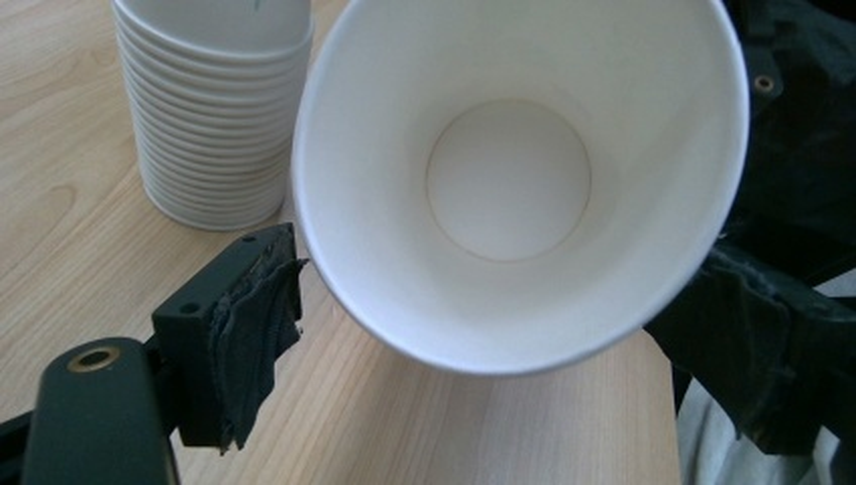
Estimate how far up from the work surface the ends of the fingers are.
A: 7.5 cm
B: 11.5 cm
B

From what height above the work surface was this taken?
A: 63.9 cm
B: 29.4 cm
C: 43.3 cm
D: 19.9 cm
D

